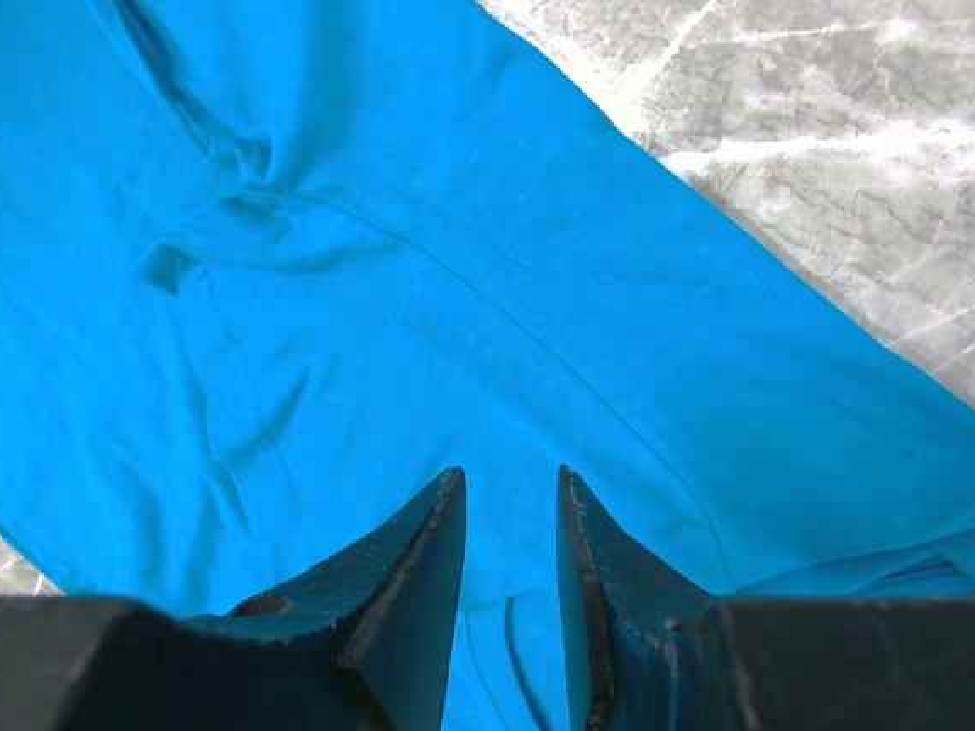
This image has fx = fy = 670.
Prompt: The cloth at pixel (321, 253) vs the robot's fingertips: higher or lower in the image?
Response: higher

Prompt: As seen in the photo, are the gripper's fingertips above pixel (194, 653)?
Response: yes

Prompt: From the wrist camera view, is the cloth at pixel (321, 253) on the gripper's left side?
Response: yes

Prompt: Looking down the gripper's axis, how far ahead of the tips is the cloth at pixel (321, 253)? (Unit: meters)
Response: 0.112

